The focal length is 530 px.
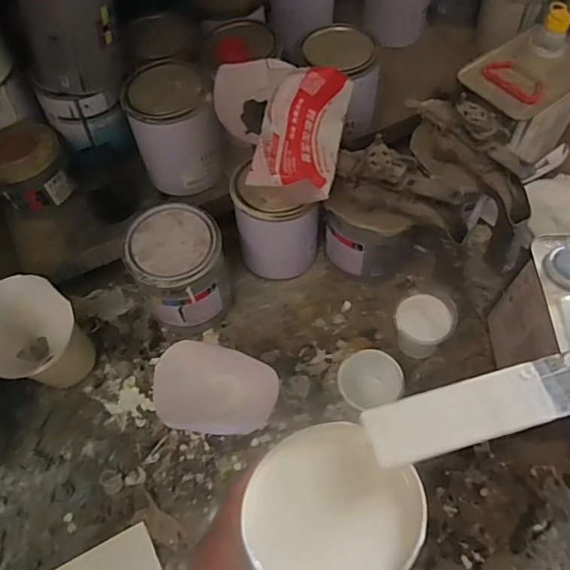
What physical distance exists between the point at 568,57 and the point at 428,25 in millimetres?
281

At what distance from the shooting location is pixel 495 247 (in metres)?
0.645

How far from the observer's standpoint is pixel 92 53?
1.951 feet

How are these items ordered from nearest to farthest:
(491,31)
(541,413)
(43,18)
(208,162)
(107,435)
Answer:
(541,413), (43,18), (107,435), (208,162), (491,31)

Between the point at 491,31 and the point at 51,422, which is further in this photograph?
the point at 491,31

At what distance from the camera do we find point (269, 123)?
537 millimetres

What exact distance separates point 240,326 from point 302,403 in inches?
5.02

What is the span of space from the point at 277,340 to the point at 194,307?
0.118 m

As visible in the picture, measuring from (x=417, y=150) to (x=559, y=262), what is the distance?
20.7 centimetres

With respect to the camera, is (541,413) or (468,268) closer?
(541,413)

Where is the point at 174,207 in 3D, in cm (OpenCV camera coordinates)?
(-12.5, -8.8, 60.3)

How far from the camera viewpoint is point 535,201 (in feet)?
2.316

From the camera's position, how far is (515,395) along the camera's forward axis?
0.942 feet

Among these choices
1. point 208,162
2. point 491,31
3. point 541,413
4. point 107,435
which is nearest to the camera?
point 541,413

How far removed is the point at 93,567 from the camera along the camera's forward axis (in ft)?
1.786

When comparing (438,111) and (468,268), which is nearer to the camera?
(438,111)

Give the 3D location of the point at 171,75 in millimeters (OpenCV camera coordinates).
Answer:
(-137, -253, 643)

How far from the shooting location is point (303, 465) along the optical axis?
0.935 ft

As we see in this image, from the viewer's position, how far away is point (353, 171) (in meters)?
0.589

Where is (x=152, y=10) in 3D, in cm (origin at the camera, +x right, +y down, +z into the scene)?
(-19.3, -40.0, 77.3)

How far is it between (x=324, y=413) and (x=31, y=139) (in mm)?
487

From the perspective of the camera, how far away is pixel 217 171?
70.7cm

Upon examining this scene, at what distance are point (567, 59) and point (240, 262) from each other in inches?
19.82
